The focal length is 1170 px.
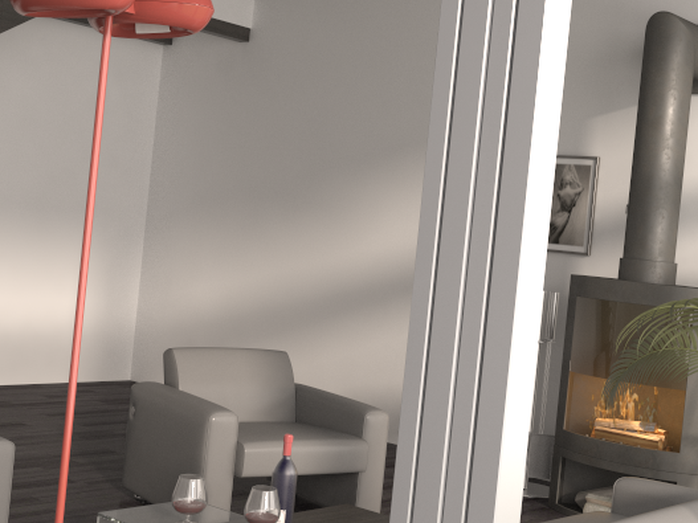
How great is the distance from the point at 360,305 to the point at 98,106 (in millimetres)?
5642

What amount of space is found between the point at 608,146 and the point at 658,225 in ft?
3.39

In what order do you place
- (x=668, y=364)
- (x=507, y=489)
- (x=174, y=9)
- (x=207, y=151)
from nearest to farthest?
1. (x=507, y=489)
2. (x=174, y=9)
3. (x=668, y=364)
4. (x=207, y=151)

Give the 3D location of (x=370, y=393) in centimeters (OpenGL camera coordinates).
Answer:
(14, -88, -782)

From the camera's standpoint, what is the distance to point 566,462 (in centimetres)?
629

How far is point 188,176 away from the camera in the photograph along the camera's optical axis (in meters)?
9.14

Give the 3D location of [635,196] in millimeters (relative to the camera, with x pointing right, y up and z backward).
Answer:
(1452, 329, -5889)

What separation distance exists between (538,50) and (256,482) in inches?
199

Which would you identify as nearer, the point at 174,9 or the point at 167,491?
the point at 174,9

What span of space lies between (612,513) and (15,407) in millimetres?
4688

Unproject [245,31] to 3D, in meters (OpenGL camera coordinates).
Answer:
(-0.76, 1.71, -8.73)

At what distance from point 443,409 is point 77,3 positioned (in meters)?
1.18

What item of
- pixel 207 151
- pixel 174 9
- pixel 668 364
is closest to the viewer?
pixel 174 9

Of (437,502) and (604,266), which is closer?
(437,502)

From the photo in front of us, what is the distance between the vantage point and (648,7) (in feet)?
21.7

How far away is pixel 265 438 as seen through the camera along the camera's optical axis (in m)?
5.11

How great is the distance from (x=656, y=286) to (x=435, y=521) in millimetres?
4549

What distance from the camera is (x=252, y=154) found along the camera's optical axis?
342 inches

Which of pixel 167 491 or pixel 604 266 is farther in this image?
pixel 604 266

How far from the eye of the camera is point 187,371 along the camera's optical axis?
560cm

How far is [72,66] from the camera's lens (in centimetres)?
881

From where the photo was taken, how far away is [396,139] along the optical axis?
7780 mm

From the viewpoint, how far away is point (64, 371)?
9007 millimetres
